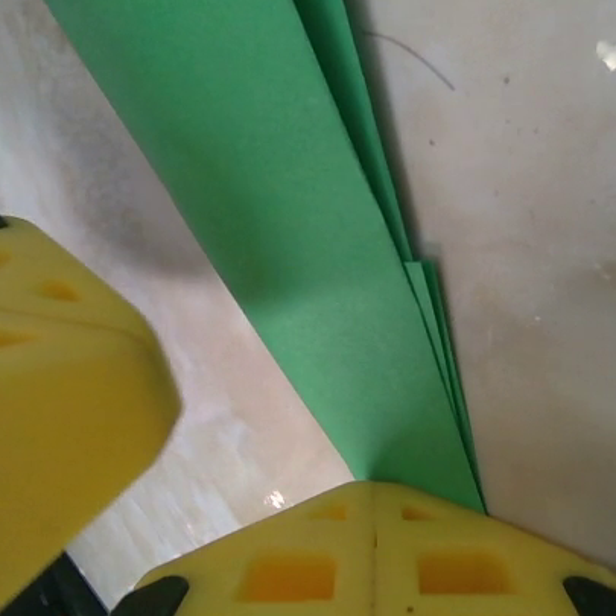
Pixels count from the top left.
you're the gripper. is the green paper at column 172, row 5 less than 14 centimeters from your fingertips?
A: Yes
B: No
=> A
